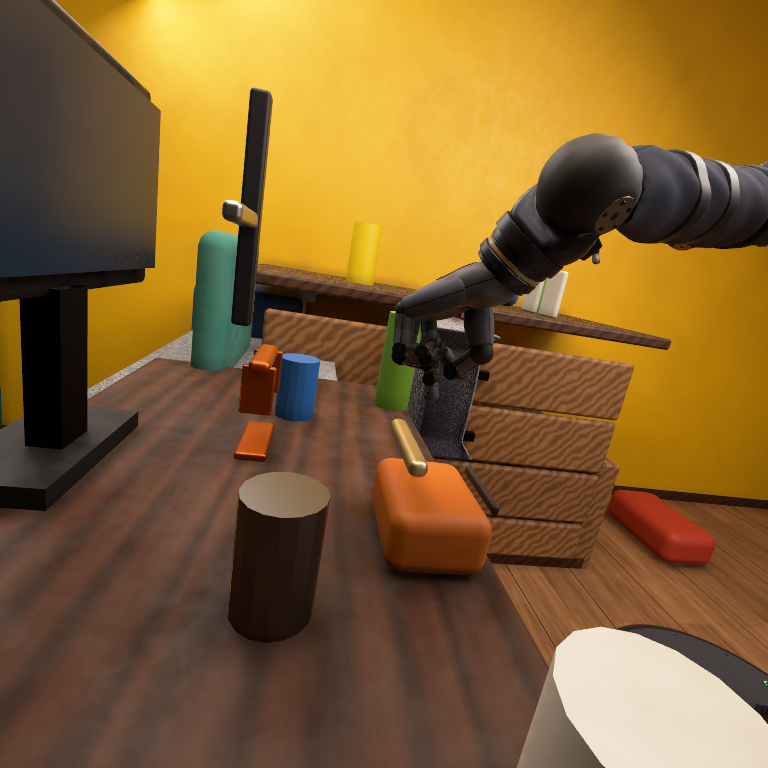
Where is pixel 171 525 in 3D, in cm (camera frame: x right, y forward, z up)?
(-22.4, 46.8, -14.9)

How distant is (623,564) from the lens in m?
1.940

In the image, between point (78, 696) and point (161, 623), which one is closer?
point (78, 696)

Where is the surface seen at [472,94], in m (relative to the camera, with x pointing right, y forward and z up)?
(0.392, 1.960, 1.282)

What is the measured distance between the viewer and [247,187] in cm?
65.5

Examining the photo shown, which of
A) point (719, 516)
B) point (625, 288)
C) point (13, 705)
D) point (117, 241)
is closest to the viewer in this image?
point (13, 705)

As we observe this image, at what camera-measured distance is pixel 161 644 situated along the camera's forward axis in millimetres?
332

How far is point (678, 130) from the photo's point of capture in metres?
2.122

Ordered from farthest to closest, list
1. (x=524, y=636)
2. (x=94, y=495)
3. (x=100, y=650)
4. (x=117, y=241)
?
(x=117, y=241) → (x=94, y=495) → (x=524, y=636) → (x=100, y=650)

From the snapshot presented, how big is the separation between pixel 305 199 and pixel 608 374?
1.460 m

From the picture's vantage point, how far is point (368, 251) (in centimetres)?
165.8

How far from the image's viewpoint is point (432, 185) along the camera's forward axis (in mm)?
2041

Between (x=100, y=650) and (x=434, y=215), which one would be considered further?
(x=434, y=215)

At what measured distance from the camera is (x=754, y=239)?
421 millimetres

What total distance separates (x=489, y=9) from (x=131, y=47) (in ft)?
4.840

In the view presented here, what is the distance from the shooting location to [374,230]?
164.2 cm

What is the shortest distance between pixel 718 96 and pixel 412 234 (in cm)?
159.8

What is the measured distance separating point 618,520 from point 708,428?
90.2 centimetres

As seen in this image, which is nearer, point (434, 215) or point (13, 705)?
point (13, 705)

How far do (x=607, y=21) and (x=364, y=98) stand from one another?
113.2 cm

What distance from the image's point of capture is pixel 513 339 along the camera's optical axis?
7.546ft

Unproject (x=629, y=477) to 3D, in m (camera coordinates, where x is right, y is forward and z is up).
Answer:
(1.462, 2.636, -0.557)

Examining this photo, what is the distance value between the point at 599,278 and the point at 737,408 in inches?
48.68
